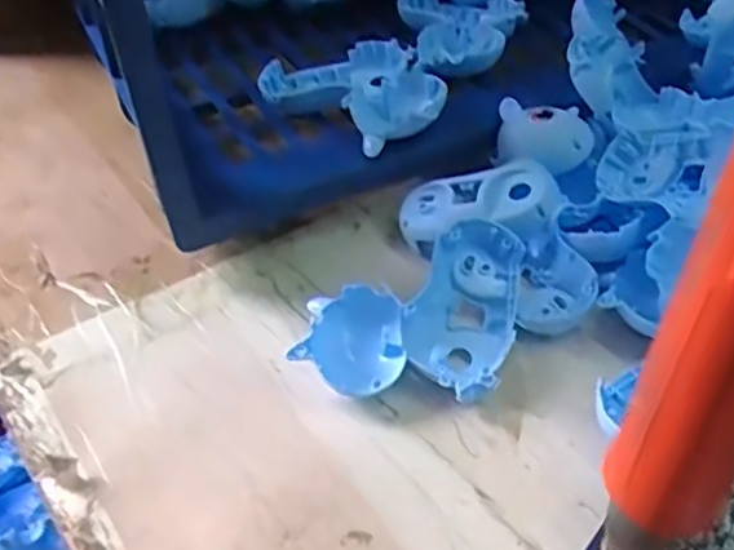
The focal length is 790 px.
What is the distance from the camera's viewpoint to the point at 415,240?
576mm

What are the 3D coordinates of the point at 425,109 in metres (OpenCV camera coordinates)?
(0.043, -0.122, 0.579)

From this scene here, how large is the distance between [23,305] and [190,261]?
11.5 cm

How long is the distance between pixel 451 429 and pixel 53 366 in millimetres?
252

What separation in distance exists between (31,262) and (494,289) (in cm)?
32.9

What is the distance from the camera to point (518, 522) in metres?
0.43

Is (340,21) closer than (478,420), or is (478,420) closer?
(478,420)

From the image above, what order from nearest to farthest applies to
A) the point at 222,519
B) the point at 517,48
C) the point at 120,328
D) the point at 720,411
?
the point at 720,411 → the point at 222,519 → the point at 120,328 → the point at 517,48

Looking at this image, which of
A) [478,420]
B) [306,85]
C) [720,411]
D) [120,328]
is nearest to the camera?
[720,411]

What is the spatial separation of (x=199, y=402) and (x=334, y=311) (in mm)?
99

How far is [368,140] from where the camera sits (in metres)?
0.58

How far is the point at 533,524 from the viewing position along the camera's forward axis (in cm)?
42.4

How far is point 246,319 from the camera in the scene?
1.765 feet

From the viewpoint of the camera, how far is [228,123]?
69.0cm

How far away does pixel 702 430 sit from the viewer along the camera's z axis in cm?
18.5

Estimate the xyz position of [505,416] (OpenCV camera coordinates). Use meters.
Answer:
(0.084, 0.086, 0.474)

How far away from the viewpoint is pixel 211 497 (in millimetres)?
436

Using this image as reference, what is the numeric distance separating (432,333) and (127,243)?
271 millimetres

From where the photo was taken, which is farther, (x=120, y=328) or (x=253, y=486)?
(x=120, y=328)

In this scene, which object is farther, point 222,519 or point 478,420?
point 478,420

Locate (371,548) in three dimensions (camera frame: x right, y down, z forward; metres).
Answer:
(0.003, 0.144, 0.415)

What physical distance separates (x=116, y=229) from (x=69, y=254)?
0.155 ft

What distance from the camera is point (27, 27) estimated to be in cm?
86.6
